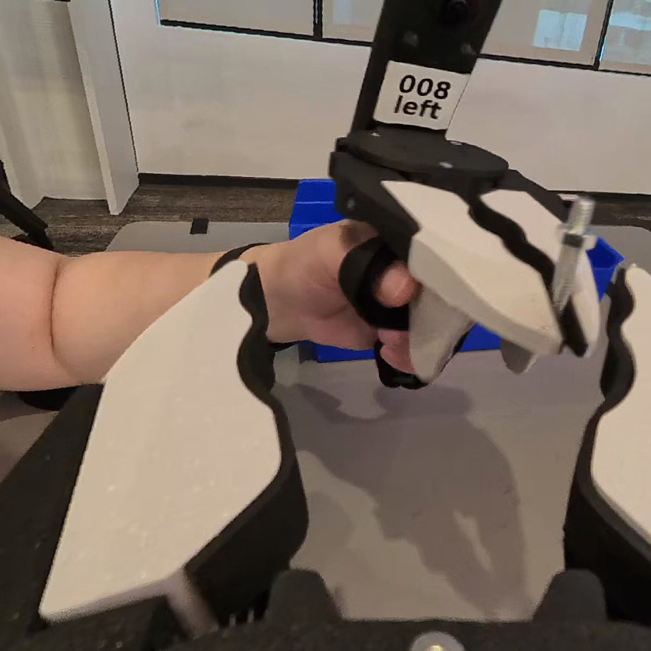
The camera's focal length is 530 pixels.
line length the surface at 321,504 to the surface at 508,237 ... 24.2 centimeters
line length the surface at 270,60 to the surface at 555,490 ... 272.7 centimeters
line length the surface at 448,226 to the surface at 332,36 ... 285.3 centimeters
